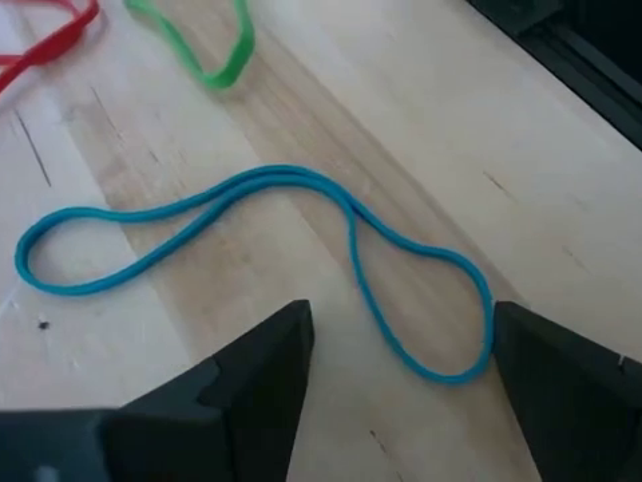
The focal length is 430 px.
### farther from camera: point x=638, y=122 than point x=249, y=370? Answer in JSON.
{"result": true}

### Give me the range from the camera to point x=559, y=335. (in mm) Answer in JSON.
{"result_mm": 80}

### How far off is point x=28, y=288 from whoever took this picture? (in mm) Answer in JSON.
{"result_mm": 119}

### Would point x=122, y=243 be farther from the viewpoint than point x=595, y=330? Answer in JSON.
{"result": true}

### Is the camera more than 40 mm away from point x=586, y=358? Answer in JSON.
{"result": true}

